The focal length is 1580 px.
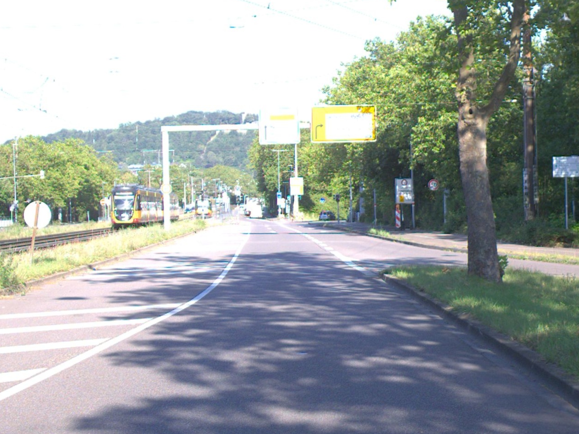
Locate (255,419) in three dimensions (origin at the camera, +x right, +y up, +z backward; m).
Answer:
(-0.25, -1.48, -11.58)

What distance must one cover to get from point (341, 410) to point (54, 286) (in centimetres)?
1960

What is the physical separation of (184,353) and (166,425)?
230 inches

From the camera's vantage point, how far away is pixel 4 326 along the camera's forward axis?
20.6 metres

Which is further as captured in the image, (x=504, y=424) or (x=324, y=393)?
(x=324, y=393)

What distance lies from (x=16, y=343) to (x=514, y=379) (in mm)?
6406

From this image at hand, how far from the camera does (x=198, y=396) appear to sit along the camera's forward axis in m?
13.0

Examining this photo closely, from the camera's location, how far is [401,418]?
38.6 feet

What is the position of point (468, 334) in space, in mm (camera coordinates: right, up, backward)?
(2225, -1455, -19568)

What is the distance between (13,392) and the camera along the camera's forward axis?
1325 cm

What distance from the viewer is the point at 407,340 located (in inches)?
730

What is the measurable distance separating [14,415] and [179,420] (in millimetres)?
1294

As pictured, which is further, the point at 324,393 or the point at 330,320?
the point at 330,320

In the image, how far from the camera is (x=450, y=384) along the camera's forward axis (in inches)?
550

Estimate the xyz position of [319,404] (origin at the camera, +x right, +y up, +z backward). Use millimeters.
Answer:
(241, -1476, -12491)

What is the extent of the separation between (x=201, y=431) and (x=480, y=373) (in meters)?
4.65

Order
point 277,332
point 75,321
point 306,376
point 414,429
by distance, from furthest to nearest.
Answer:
point 75,321 > point 277,332 > point 306,376 > point 414,429

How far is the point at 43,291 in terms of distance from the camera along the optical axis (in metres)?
28.1

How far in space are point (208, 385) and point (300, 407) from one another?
173cm

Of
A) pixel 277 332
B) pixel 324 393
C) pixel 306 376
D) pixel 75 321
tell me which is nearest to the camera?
pixel 324 393

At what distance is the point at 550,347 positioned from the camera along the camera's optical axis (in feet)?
49.8

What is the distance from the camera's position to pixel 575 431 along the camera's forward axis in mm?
10947

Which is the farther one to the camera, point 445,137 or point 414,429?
point 445,137
